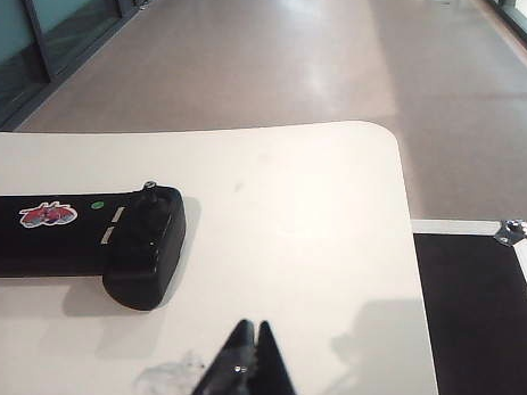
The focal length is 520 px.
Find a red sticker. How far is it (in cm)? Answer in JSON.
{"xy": [46, 214], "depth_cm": 44.1}
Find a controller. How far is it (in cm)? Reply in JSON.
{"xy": [124, 237], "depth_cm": 39.4}
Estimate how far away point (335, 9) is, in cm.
338.6
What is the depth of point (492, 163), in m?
1.775
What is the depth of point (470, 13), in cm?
318.7
